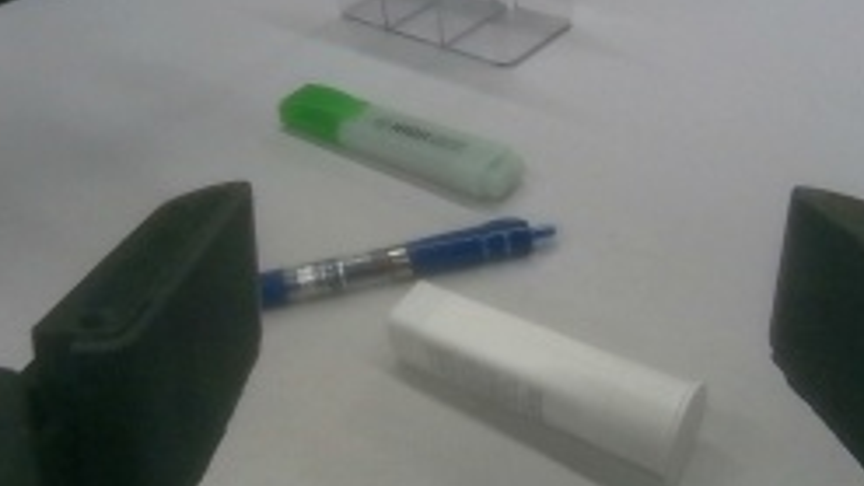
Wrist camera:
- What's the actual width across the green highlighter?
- 24mm
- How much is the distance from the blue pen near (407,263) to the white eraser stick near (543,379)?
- 78mm
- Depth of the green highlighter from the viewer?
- 310mm
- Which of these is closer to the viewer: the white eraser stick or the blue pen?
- the white eraser stick
